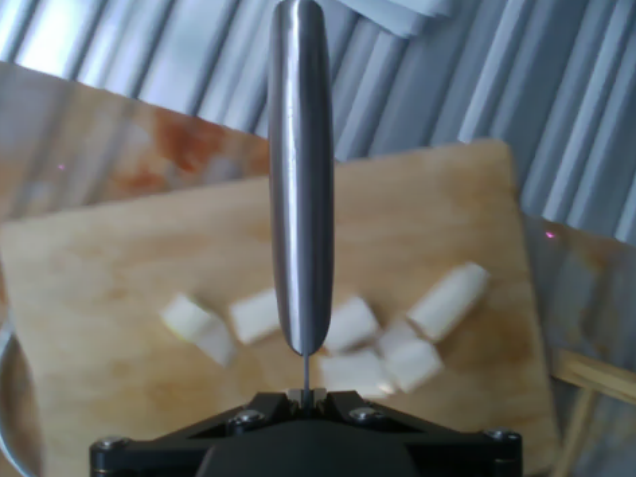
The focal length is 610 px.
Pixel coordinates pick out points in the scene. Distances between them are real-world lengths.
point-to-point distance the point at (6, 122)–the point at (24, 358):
151 millimeters
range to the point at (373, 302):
403 millimeters
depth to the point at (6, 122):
389 millimeters
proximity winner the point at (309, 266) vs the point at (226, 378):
the point at (309, 266)
